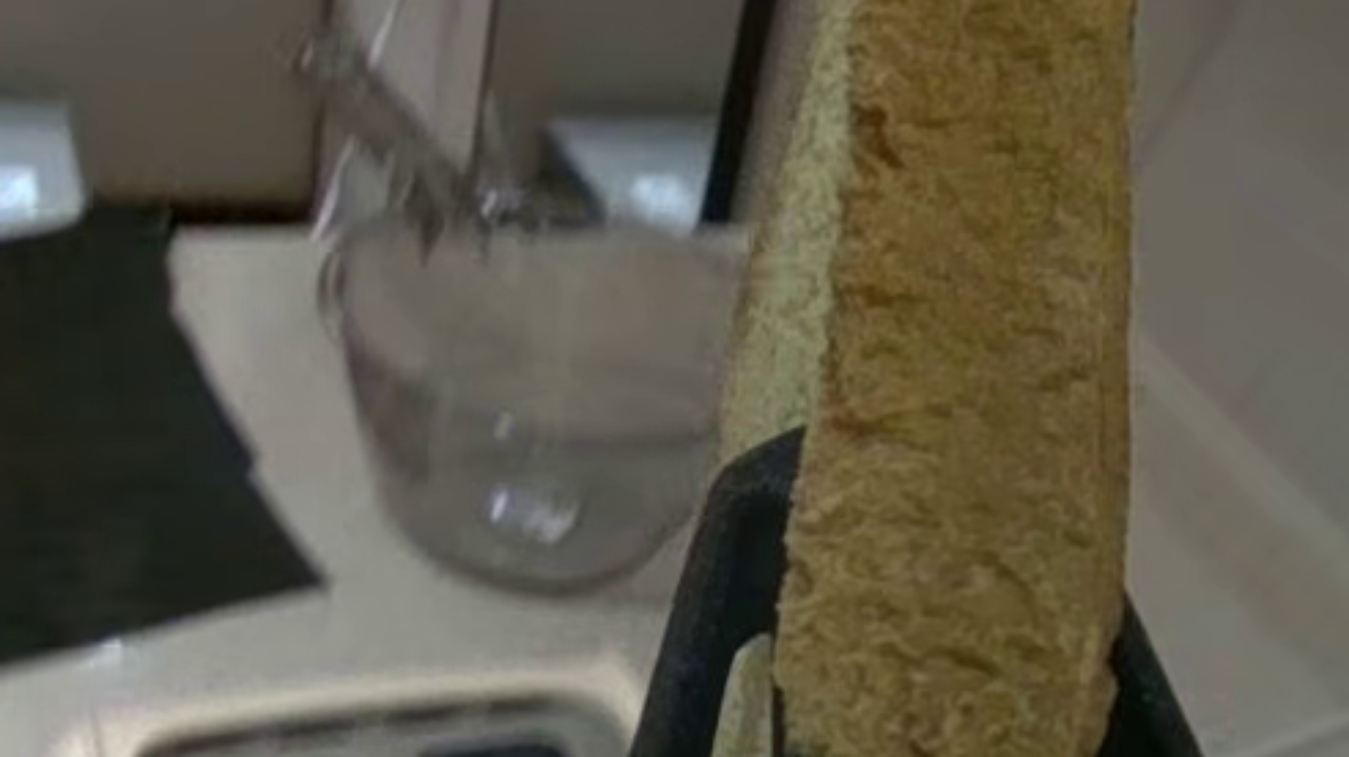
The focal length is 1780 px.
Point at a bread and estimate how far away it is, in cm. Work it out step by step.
Location: (969, 434)
Opposite edges: (833, 285), (1127, 317)
Size in the image = sqrt((1127 - 833)**2 + (317 - 285)**2) = 296 px
Actual size ~ 1.6 cm
Distance from the camera = focal length * actual size / size in the image = 1780 * 1.6 / 296 = 9.6 cm
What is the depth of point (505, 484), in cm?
59.9
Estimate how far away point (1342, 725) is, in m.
0.666
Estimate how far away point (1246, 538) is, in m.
0.731
